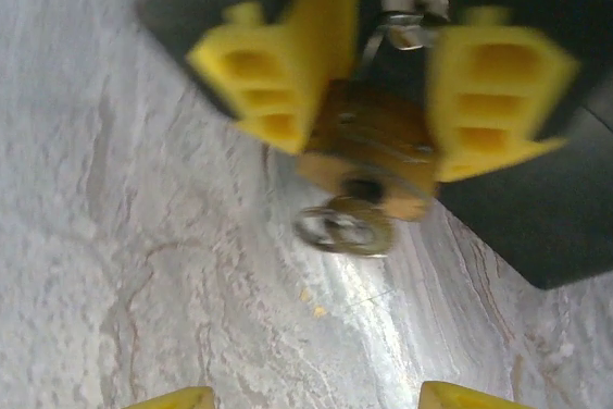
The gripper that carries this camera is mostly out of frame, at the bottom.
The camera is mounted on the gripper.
> by how far is the padlock above or below the gripper axis in the wrist cam image
I need it in mm.
53 mm up
> Depth reading at the padlock (mm)?
approximately 87 mm
> Check the distance from my fingertips to the key. I need it in mm.
approximately 40 mm
> sideways offset the padlock vs gripper
I need it in mm.
10 mm right
